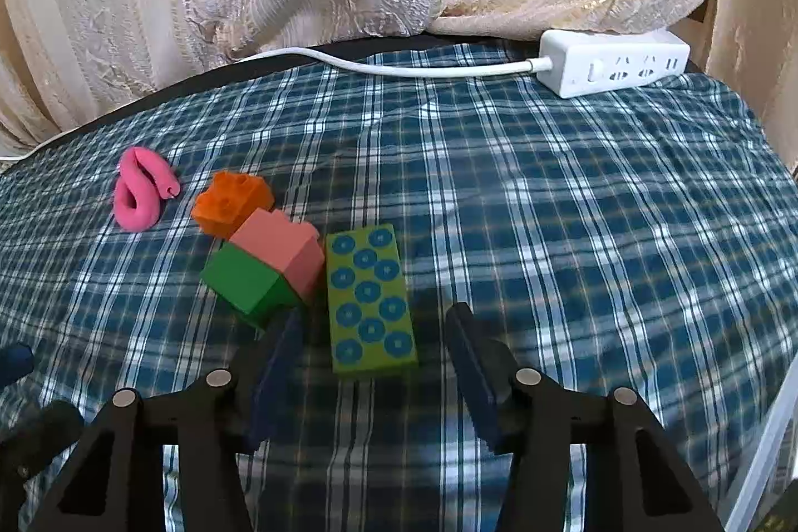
> Would panning the wrist camera slightly left bring the white power strip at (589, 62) nearer the image centre?
(A) no (B) yes
(A) no
> Suppose both were swapped for identical balls at the same spots. Which ball would appear tinier, the white power strip or the green studded brick at (255, 288)?
(A) the white power strip (B) the green studded brick
(A) the white power strip
> Under the rule 'ignore the white power strip unless it is the farther of it and the green studded brick at (255, 288) from the lens', is the white power strip ignored?
(A) yes (B) no
(B) no
> To switch this shot from landscape to portrait, suppose you rotate it a quarter turn to the left, counterclockwise. Would the white power strip then sit above or below the green studded brick at (255, 288)?
(A) above (B) below
(A) above
